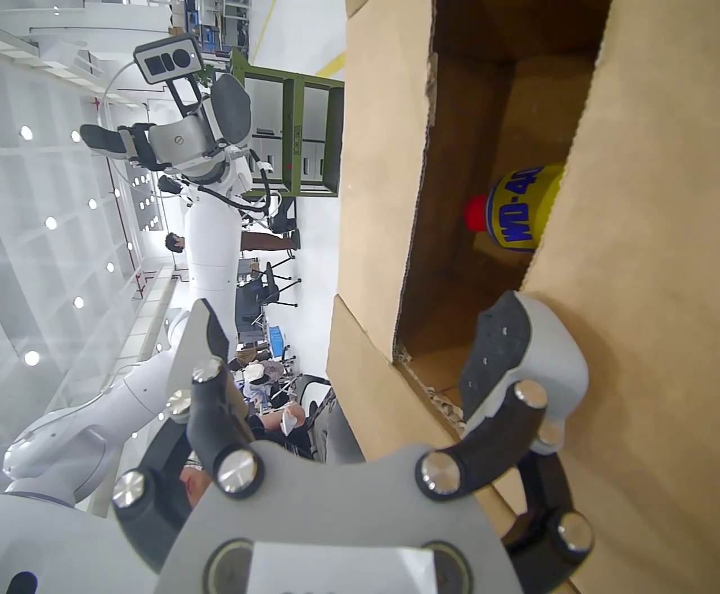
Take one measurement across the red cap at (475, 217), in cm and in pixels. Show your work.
Real size ≈ 3.2 cm
Endpoints: (475, 231), (476, 196)
Size in the image = sqrt((476 - 475)^2 + (231 - 196)^2) = 35 px
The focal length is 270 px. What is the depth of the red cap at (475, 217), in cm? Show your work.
Distance from the camera = focal length * real size / size in the image = 270 * 3.2 / 35 = 24.7 cm
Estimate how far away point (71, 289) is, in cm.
438.5
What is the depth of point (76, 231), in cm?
462.7
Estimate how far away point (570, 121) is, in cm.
19.0
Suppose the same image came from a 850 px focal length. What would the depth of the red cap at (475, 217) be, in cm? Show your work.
Distance from the camera = focal length * real size / size in the image = 850 * 3.2 / 35 = 77.7 cm
